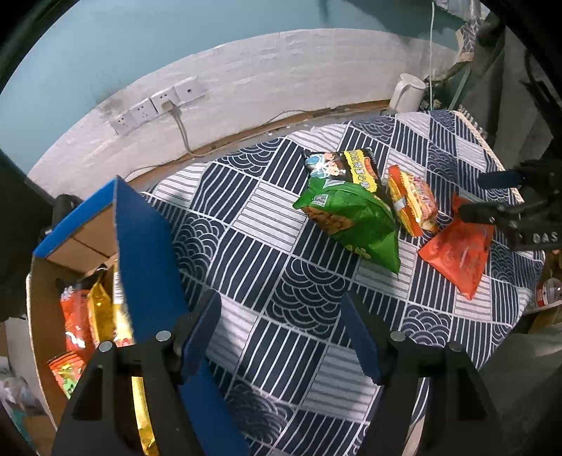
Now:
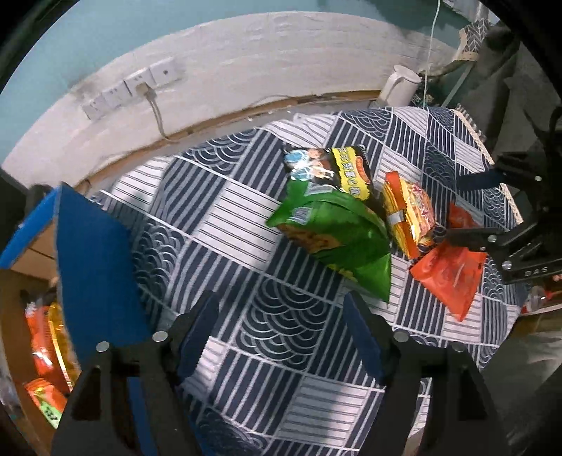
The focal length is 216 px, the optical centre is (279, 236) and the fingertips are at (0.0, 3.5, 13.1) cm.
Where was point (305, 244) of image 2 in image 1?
[325, 225]
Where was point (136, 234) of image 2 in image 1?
[178, 227]
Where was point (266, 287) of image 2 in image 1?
[293, 265]
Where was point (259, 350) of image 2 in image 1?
[287, 319]
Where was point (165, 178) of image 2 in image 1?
[204, 179]
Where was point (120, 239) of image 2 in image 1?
[164, 231]
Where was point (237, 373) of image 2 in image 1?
[267, 341]
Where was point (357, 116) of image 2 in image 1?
[365, 124]
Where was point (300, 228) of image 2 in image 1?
[320, 209]
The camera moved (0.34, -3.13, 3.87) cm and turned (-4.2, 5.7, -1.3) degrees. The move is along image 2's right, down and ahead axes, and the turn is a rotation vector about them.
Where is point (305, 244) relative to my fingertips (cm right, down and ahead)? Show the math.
Same point in image 1: (325, 225)
Lens distortion: small
Corrected for the turn = (325, 225) rotated by (4.2, -5.7, 1.3) degrees = (304, 210)
Parallax in y = 210 − 244 = -34 px
Pixels from centre = 210 − 236 = -26 px
Depth = (focal length × move down − pixels from centre × move ahead) / parallax = (216 × (-3.13) − (-26) × 3.87) / (-34) = (-676.08 − (-100.62)) / (-34) = -575.46 / (-34) = 16.9 cm
Right of the camera = (x − centre x) × depth / focal length = (305 − 279) × 16.9 / 216 = 2.0 cm
Down from the camera = (y − centre y) × depth / focal length = (244 − 236) × 16.9 / 216 = 0.6 cm
From the fingertips = (right, down, depth) − fingertips = (2.0, 0.6, 16.9) − (0.0, 3.5, 13.1) = (2.0, -2.9, 3.8) cm
Between the fingers? no
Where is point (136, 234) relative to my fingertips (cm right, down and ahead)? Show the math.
Same point in image 1: (178, 227)
Lens distortion: large, but it mostly cancels out here
Corrected for the turn = (178, 227) rotated by (4.2, -5.7, 1.3) degrees = (150, 207)
Parallax in y = 207 − 234 = -27 px
Pixels from centre = 207 − 236 = -29 px
Depth = (focal length × move down − pixels from centre × move ahead) / parallax = (216 × (-3.13) − (-29) × 3.87) / (-27) = (-676.08 − (-112.23)) / (-27) = -563.85 / (-27) = 20.9 cm
Right of the camera ≈ -16.4 cm
Down from the camera ≈ -0.2 cm
From the fingertips = (right, down, depth) − fingertips = (-16.4, -0.2, 20.9) − (0.0, 3.5, 13.1) = (-16.4, -3.7, 7.8) cm
Between the fingers? no
